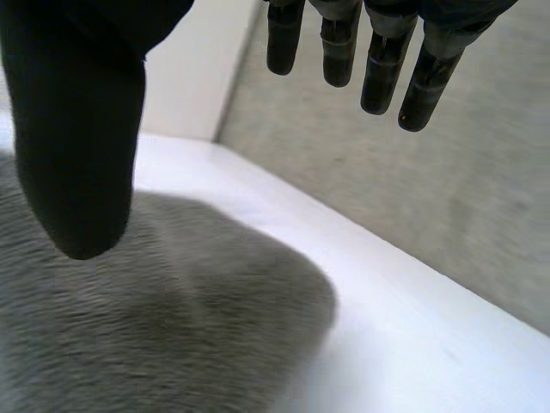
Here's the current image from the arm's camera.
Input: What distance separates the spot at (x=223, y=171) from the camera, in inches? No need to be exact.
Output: 26
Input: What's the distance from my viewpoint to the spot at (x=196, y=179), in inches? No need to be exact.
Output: 22
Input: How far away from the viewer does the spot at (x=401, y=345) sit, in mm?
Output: 315
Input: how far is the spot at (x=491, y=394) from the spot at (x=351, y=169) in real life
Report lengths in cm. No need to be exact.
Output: 44
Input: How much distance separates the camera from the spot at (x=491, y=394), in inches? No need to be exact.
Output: 12
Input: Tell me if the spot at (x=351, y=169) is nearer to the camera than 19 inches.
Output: No
